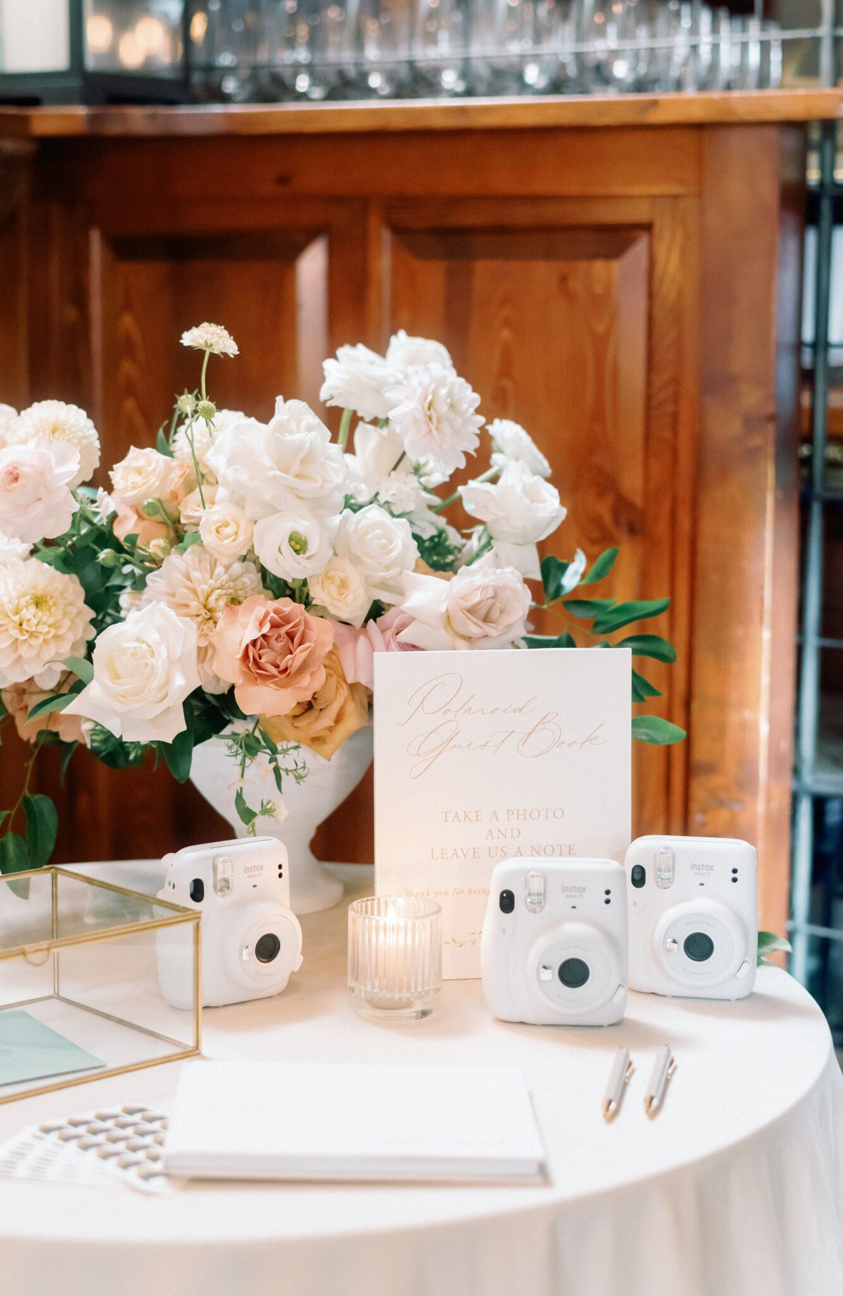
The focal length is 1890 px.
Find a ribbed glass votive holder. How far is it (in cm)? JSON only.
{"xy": [394, 957], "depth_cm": 139.8}
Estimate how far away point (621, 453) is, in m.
2.142
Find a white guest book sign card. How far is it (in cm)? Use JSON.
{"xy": [496, 772], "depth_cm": 147.9}
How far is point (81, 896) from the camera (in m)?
1.401
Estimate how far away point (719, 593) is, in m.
2.124
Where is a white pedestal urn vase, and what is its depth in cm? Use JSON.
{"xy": [296, 802], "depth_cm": 160.1}
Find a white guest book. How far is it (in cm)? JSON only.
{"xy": [354, 1124], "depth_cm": 120.4}
